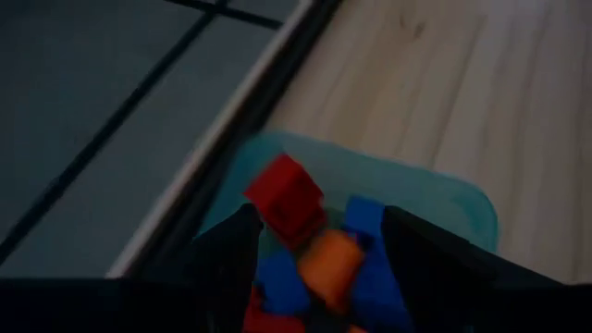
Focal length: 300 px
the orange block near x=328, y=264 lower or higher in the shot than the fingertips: Lower.
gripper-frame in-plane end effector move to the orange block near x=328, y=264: 0.6cm to the right / 4.3cm down.
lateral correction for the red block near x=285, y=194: Left.
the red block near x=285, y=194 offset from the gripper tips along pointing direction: 3.8cm.
